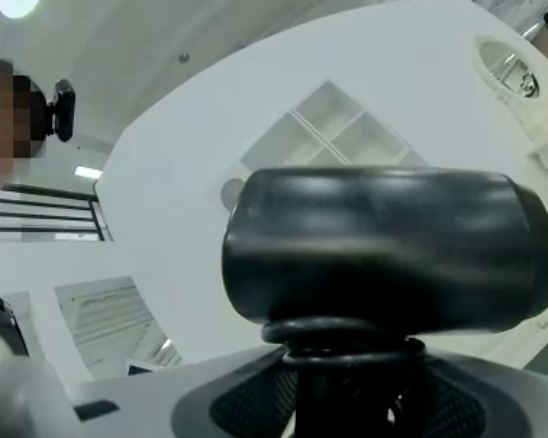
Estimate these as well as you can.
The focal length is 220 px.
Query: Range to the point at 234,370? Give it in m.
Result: Approx. 0.076 metres
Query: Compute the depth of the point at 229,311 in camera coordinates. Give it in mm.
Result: Approx. 1564 millimetres
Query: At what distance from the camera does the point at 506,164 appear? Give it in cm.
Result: Approx. 82.8 centimetres
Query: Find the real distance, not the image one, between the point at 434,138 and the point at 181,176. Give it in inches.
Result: Approx. 73.7 inches
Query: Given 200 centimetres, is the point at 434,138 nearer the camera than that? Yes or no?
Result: Yes
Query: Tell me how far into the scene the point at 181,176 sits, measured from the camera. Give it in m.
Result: Approx. 1.846 metres
